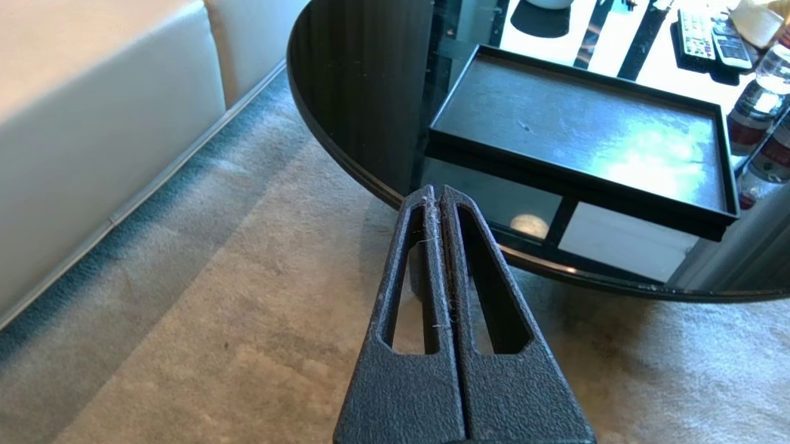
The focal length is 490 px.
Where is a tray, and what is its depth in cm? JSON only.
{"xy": [610, 142], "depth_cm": 62.3}
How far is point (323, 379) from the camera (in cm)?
85.0
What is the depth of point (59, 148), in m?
0.719
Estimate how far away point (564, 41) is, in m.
0.824
